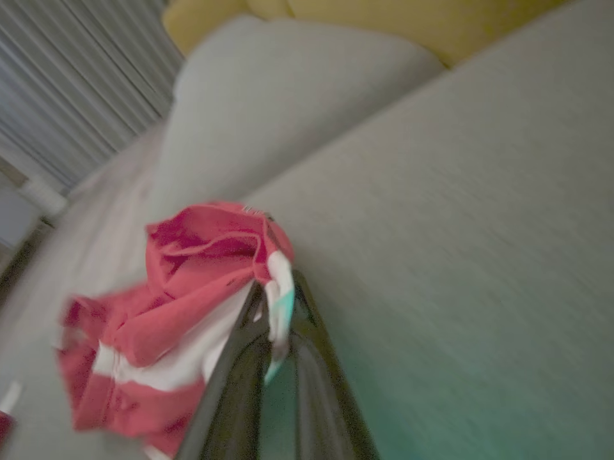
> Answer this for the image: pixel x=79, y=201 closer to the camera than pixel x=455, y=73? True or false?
False
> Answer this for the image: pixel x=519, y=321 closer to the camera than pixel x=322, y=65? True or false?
True
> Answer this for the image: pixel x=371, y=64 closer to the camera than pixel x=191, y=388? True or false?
False
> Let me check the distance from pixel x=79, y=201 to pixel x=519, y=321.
335.6 centimeters
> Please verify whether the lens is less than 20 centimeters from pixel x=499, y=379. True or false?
True
